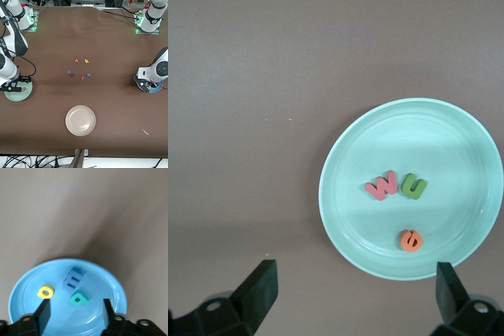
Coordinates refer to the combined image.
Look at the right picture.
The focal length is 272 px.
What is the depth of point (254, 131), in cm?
27.5
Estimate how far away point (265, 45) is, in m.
0.260
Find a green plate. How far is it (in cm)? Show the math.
Pixel: (473, 140)
Opposite edges: (324, 227), (498, 150)
Size in the image = sqrt((498 - 324)^2 + (227 - 150)^2) = 190 px
True size: about 19.8 cm
Distance from the camera = focal length * true size / size in the image = 272 * 19.8 / 190 = 28.3 cm
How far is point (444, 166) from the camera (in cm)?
30.1
